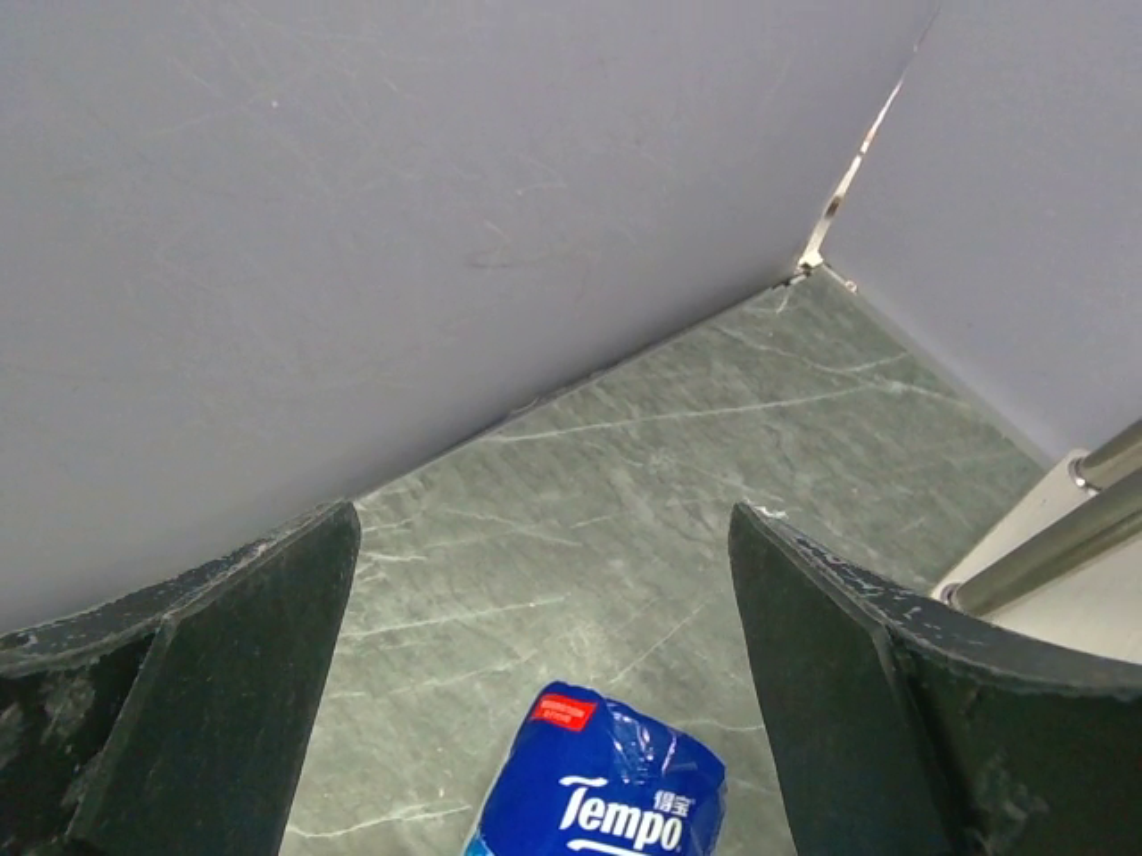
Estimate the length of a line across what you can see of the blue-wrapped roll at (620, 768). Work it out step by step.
Real size ≈ 10.1 cm
Endpoints: (504, 768), (725, 768)
Size in the image = 725 - 504 = 221 px
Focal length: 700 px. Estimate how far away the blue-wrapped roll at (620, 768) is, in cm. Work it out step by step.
Depth = focal length · real size / size in the image = 700 · 10.1 / 221 = 32.0 cm
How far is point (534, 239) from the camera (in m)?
0.418
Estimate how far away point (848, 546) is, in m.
0.497
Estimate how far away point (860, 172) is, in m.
0.613
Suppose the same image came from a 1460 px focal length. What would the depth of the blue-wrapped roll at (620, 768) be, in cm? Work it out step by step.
Depth = focal length · real size / size in the image = 1460 · 10.1 / 221 = 66.7 cm
